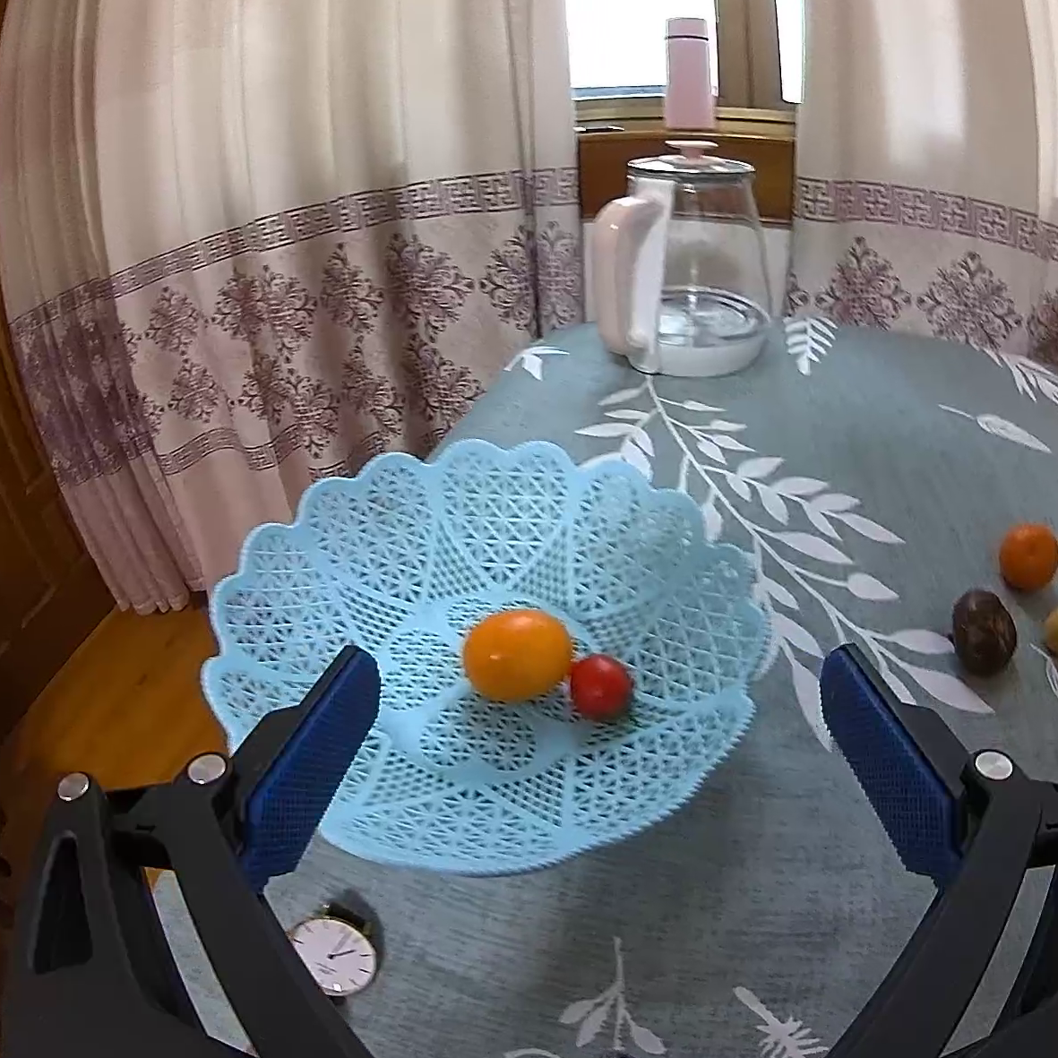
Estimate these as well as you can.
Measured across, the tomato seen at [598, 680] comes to 2.4 centimetres.
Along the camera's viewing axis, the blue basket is 26.3 centimetres out.
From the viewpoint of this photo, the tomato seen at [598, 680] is 20.4 centimetres away.
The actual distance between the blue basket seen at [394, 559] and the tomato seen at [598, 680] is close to 12.4 centimetres.
